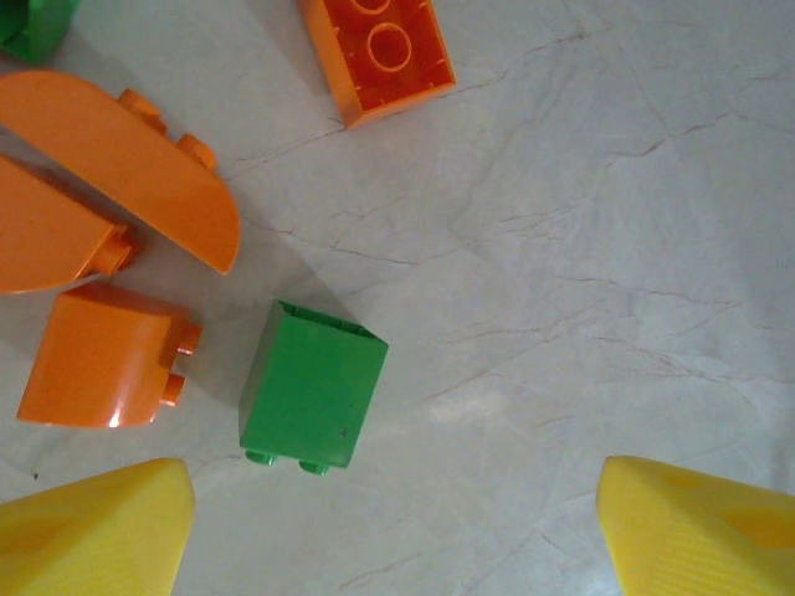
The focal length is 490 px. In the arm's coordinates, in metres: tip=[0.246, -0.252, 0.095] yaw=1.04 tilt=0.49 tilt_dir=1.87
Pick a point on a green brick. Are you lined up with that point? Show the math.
Green brick: pixel (311, 388)
Where the gripper would land: (337, 410)
Gap right in the image ≈ -0.008 m
Gap up in the image ≈ 0.007 m
Image right, in the arm's axes = (cos(yaw), sin(yaw)) = (cos(1.04), sin(1.04)) = (0.506, 0.862)
Image up, in the arm's axes = (-sin(yaw), cos(yaw)) = (-0.862, 0.506)
Move = gap right × image right + gap up × image up = -0.008 × (0.506, 0.862) + 0.007 × (-0.862, 0.506) = (-0.010, -0.003) m
Target = tip + move = (0.246, -0.252) + (-0.010, -0.003) = (0.236, -0.255) m
Length of the move = √((-0.010)² + (-0.003)²) = 0.010 m
Lined up (within 0.02 m)? 0.010 < 0.02, so yes
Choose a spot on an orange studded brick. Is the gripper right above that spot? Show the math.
Orange studded brick: pixel (379, 50)
Where the gripper would land: (337, 410)
Gap right in the image ≈ 0.018 m
Gap up in the image ≈ 0.104 m
Image right, in the arm's axes = (cos(yaw), sin(yaw)) = (cos(1.04), sin(1.04)) = (0.506, 0.862)
Image up, in the arm's axes = (-sin(yaw), cos(yaw)) = (-0.862, 0.506)
Move = gap right × image right + gap up × image up = 0.018 × (0.506, 0.862) + 0.104 × (-0.862, 0.506) = (-0.081, 0.068) m
Target = tip + move = (0.246, -0.252) + (-0.081, 0.068) = (0.165, -0.184) m
Length of the move = √((-0.081)² + 0.068²) = 0.106 m
Lined up (within 0.02 m)? 0.106 ≥ 0.02, so no
